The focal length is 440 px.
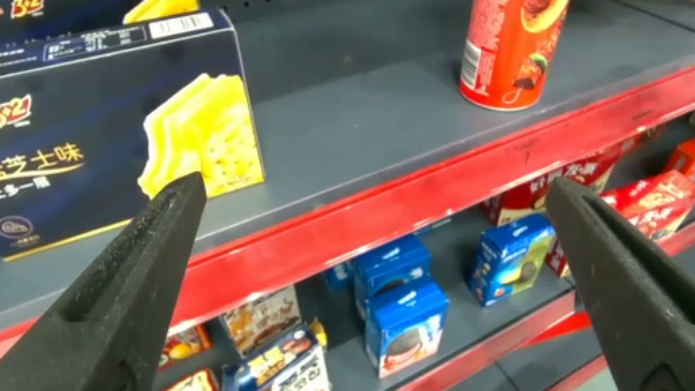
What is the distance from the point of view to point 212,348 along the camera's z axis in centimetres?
60.3

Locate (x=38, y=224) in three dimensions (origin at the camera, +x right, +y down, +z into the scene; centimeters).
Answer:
(-17.1, 1.6, 23.8)

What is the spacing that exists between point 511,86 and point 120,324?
32.3 centimetres

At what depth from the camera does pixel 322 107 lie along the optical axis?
1.157ft

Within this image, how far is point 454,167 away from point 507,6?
112mm

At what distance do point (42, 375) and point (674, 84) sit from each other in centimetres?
49.8

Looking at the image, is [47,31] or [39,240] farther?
[47,31]

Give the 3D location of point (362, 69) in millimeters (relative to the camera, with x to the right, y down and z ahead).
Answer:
(13, -111, 397)

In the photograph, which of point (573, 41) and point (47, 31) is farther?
point (573, 41)

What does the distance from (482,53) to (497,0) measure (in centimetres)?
3.8

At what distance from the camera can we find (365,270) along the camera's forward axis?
56.6 centimetres

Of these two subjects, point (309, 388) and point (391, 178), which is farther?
point (309, 388)

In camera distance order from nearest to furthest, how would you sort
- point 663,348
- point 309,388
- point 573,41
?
point 663,348 < point 573,41 < point 309,388

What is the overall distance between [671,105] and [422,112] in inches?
9.83

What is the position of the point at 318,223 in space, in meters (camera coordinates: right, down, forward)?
(-0.019, 0.018, 0.278)

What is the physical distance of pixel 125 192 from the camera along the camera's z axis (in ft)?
0.808

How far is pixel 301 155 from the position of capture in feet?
1.012

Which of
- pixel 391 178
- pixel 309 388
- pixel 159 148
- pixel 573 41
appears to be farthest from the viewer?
pixel 309 388

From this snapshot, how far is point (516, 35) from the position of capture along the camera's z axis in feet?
1.021

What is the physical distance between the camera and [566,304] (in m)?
0.700

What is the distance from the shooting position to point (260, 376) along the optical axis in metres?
0.443

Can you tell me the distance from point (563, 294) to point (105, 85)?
69.1 cm

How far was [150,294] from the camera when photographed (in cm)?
8.9
